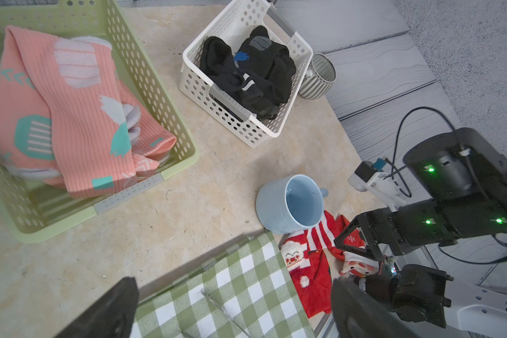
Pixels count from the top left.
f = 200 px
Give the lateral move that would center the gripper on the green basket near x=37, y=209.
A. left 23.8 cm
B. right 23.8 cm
A. left 23.8 cm

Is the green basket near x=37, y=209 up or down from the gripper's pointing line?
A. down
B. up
A. down

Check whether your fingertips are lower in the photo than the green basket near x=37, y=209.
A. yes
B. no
A. yes

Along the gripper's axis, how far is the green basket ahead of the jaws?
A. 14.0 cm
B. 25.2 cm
A. 14.0 cm

